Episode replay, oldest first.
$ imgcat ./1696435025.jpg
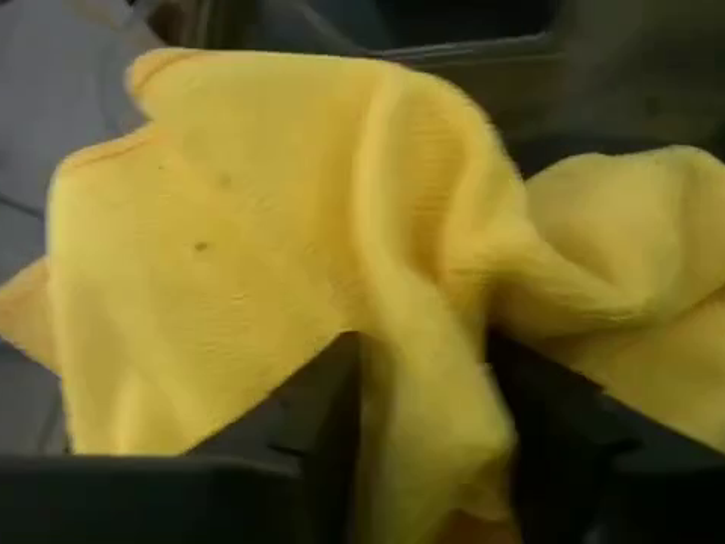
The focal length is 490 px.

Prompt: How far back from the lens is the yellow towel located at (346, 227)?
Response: The depth is 101 millimetres.

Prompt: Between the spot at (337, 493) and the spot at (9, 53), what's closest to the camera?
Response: The spot at (337, 493) is in front.

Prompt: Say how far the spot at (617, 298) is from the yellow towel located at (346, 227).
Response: Somewhere around 52 millimetres.

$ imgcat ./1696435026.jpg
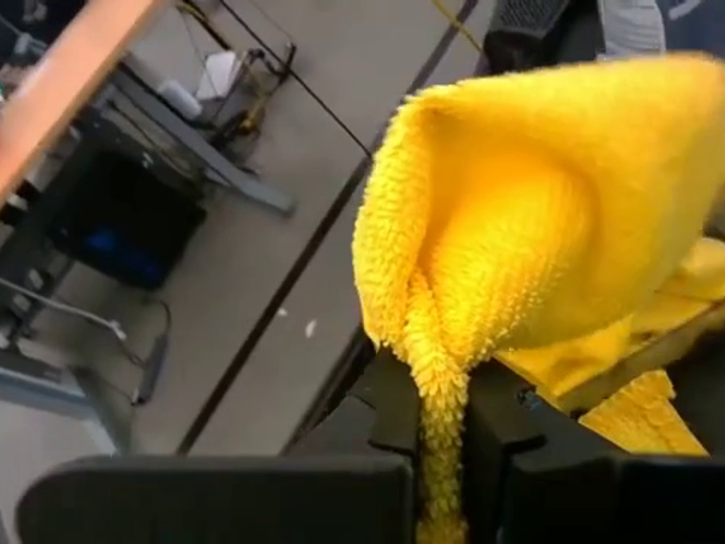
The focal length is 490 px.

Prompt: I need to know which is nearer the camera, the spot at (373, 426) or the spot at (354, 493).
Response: The closer one is the spot at (354, 493).

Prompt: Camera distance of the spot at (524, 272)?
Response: 91 millimetres from the camera.

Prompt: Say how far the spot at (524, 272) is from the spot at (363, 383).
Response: Around 37 millimetres.

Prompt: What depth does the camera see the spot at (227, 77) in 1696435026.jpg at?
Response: Looks like 2969 millimetres.

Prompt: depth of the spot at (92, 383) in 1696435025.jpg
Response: Roughly 119 millimetres from the viewpoint.

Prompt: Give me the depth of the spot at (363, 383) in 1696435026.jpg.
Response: I'd say 78 millimetres.

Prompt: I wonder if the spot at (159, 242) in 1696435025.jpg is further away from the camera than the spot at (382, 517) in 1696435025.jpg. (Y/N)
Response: Y.

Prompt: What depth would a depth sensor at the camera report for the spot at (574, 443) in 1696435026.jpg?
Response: Somewhere near 58 millimetres.

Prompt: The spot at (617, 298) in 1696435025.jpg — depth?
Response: Close to 82 millimetres.

